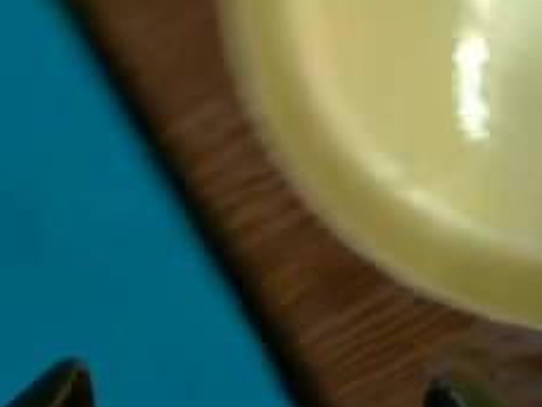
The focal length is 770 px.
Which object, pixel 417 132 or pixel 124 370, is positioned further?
pixel 124 370

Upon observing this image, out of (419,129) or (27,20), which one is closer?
(419,129)

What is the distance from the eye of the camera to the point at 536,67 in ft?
0.696

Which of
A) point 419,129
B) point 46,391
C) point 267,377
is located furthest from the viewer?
point 267,377

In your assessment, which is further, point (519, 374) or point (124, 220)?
point (124, 220)

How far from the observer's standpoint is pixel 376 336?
0.253 metres

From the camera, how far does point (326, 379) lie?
26.5cm

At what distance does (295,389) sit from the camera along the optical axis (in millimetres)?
271

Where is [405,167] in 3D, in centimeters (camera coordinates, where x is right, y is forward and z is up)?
(4.0, 23.2, 1.1)

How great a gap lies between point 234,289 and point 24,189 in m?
0.095

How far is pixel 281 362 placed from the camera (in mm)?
271

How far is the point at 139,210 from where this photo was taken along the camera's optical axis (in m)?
0.279

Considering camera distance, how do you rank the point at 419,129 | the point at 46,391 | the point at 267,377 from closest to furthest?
1. the point at 46,391
2. the point at 419,129
3. the point at 267,377

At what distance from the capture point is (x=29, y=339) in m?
0.317

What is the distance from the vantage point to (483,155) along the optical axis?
0.223m

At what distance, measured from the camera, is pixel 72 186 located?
0.951 ft

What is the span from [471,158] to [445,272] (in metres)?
0.034

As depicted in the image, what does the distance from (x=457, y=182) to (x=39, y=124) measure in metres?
0.158

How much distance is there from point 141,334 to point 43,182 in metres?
0.069

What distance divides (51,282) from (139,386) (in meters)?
0.053

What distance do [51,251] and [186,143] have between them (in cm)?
7.7

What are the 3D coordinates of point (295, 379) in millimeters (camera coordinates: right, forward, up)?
(8, 270, -59)

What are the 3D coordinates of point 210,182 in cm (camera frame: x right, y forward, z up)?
(-2.1, 26.6, 0.8)
